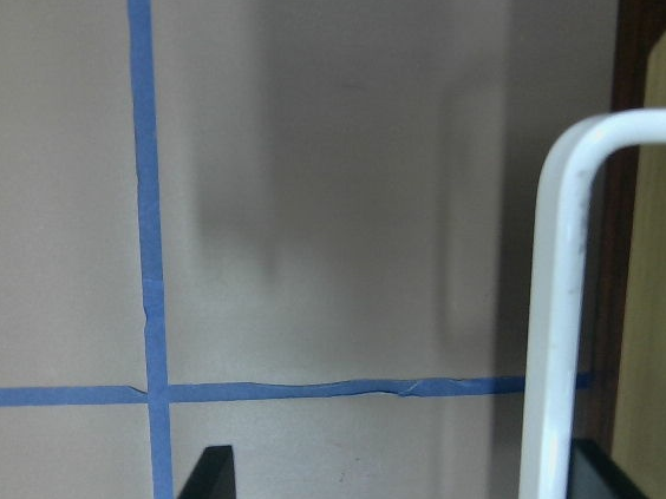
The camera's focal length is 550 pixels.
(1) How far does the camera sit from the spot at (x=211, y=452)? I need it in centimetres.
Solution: Estimated at 14.0 cm.
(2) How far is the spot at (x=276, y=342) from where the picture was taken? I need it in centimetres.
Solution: Estimated at 28.4 cm.
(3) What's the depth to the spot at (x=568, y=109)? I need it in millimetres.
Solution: 275 mm, roughly.
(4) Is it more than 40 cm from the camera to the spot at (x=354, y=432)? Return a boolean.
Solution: False
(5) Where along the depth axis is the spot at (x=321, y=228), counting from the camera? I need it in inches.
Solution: 10.8 in.
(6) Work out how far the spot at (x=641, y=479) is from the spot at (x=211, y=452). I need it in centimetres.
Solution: I'd say 12.9 cm.
